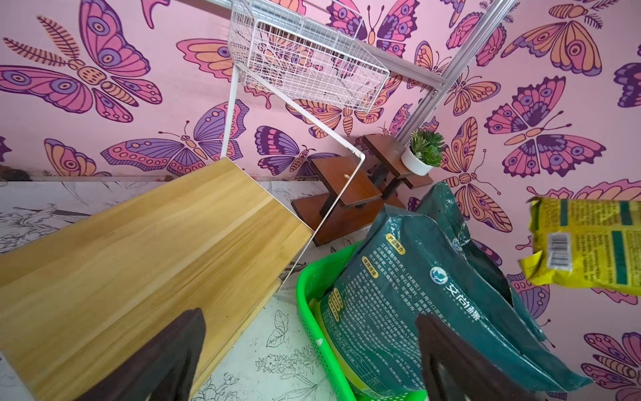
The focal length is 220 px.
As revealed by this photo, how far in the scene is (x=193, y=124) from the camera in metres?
0.517

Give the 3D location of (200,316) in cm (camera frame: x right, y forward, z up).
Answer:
(-4.5, 9.3, -4.6)

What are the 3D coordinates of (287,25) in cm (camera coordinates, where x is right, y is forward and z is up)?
(-4.2, 42.3, 30.1)

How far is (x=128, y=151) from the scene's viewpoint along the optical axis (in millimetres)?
503

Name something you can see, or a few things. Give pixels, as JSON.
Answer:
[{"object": "bag", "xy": [586, 243]}]

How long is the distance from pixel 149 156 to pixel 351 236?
1.860ft

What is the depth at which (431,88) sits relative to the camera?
74.8 cm

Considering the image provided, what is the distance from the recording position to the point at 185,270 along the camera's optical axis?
25.2 centimetres

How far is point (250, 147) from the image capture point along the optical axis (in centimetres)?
62.2

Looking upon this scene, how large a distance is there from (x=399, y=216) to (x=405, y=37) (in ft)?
1.717

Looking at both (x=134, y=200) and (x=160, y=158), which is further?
(x=160, y=158)

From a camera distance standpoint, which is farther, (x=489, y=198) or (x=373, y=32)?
(x=489, y=198)

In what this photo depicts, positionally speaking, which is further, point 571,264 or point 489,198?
point 489,198

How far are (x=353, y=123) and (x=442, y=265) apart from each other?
0.549 meters

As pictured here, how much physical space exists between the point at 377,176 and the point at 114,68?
636mm

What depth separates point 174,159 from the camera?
55.9cm

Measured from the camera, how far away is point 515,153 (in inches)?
23.88

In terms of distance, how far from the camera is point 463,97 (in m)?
0.698
